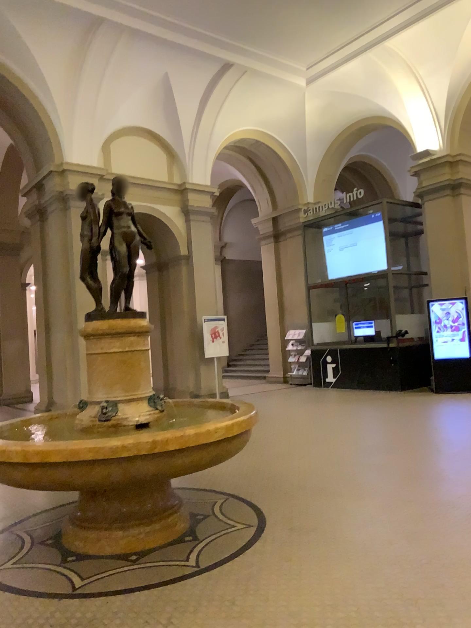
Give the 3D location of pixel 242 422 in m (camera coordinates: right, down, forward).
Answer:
(0.06, 0.75, 3.41)

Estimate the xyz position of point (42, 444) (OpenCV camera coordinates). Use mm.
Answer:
(-1069, 759, 2887)

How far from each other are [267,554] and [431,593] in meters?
0.95

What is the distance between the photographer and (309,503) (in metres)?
3.93

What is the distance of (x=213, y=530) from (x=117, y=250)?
2.05 meters

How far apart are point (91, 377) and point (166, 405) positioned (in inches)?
28.0

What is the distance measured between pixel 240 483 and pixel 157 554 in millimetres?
1377

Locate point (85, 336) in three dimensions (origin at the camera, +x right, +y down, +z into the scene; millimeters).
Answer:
(-1029, 200, 3607)

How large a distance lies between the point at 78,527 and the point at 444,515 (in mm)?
2446

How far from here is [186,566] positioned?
2996 millimetres

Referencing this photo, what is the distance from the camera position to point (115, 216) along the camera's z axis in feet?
12.3

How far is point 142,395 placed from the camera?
3.72 metres

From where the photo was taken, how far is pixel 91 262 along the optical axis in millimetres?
3754

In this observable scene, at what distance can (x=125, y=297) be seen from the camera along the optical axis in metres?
3.76

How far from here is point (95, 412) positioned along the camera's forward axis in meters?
3.52

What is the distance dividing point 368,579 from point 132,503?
160cm

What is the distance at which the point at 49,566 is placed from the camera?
3135 mm

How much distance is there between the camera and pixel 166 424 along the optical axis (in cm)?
334
